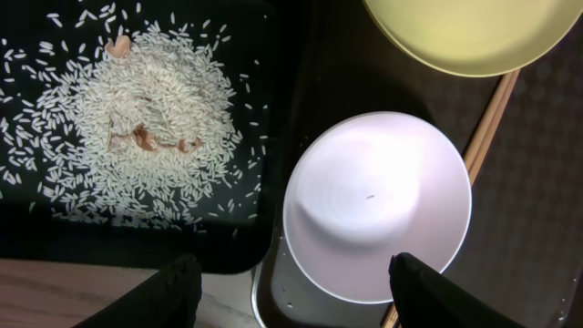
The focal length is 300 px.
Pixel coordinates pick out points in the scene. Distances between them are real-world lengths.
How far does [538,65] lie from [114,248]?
33.7 cm

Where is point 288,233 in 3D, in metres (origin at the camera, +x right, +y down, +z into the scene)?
(-0.003, 0.043, 0.184)

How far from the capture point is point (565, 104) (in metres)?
0.238

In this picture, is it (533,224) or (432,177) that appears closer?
(432,177)

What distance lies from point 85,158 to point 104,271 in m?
0.083

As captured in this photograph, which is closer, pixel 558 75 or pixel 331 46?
pixel 331 46

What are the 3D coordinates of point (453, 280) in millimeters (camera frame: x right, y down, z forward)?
(133, 97, 246)

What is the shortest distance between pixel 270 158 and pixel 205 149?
0.148ft

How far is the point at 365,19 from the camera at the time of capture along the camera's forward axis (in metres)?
0.209

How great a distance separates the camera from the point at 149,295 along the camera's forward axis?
0.070 meters

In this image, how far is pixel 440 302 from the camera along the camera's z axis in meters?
0.062

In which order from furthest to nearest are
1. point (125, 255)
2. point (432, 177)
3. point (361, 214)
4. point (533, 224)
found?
point (533, 224), point (361, 214), point (432, 177), point (125, 255)

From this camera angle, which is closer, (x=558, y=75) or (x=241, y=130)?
(x=241, y=130)

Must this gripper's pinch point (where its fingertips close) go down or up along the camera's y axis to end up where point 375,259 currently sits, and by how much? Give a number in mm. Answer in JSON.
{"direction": "down", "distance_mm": 38}

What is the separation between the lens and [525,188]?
243 millimetres

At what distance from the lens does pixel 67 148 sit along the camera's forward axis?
0.194m

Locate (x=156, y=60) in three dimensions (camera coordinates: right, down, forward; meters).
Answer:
(-0.090, -0.068, 0.192)

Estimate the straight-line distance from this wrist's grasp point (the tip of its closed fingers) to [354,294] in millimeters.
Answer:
119

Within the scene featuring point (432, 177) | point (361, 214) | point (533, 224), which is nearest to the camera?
point (432, 177)

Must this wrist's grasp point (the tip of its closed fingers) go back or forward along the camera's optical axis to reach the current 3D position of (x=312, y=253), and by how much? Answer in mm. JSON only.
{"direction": "forward", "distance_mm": 109}

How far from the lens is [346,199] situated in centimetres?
22.2

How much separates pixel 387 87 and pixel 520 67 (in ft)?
0.361

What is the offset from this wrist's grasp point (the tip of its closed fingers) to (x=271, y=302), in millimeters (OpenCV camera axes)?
(-17, 72, 133)

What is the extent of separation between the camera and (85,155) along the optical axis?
196 mm

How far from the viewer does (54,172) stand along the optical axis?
19.5 centimetres

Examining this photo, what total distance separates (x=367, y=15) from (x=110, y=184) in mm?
214

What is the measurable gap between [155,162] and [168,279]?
0.140m
